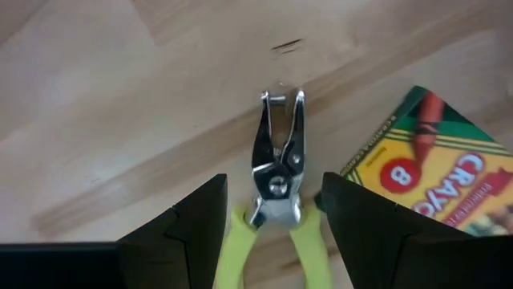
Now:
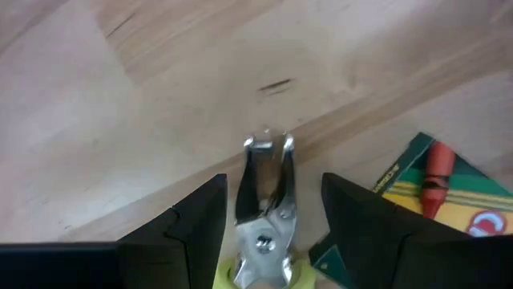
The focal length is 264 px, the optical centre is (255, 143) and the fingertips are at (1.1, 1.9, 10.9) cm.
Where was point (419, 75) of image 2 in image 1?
[414, 35]
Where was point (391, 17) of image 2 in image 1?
out of view
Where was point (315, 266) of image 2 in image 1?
[321, 209]
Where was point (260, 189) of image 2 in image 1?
[274, 139]
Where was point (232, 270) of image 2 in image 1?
[248, 213]
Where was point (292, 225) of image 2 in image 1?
[302, 171]
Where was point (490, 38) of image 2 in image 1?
[473, 3]
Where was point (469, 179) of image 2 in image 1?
[456, 125]
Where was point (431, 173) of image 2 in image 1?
[424, 121]
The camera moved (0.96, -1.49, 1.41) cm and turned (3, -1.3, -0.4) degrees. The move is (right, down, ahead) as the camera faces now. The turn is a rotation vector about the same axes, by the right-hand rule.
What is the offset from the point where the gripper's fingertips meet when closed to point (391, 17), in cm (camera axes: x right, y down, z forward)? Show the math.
In image 1: out of view, so can't triangulate
Estimated depth: about 9.2 cm
Right of the camera = (x - centre x) * depth / focal length = (391 - 255) * 9.2 / 264 = 4.7 cm
Down from the camera = (y - centre y) * depth / focal length = (17 - 143) * 9.2 / 264 = -4.4 cm
Offset = (right, down, depth) - fingertips = (4.7, -4.4, 9.2) - (1.1, 1.9, 10.9) = (3.6, -6.3, -1.7) cm
Between the fingers? no
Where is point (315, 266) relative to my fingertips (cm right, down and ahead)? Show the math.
In image 1: (321, 209)
Lens distortion: small
With the camera's turn undone = (321, 209) rotated by (-3, 1.3, 0.4) degrees = (328, 225)
Disparity in y = 225 - 266 = -41 px
Pixels from centre = 225 - 143 = 82 px
Depth = (focal length * move down - pixels from centre * move ahead) / disparity = (264 * (-1.49) - 82 * 1.41) / (-41) = (-393.36 - 115.62) / (-41) = -508.98 / (-41) = 12.4 cm
Right of the camera = (x - centre x) * depth / focal length = (315 - 255) * 12.4 / 264 = 2.8 cm
Down from the camera = (y - centre y) * depth / focal length = (266 - 143) * 12.4 / 264 = 5.8 cm
Offset = (right, down, depth) - fingertips = (2.8, 5.8, 12.4) - (1.1, 1.9, 10.9) = (1.7, 3.9, 1.5) cm
Between the fingers? no
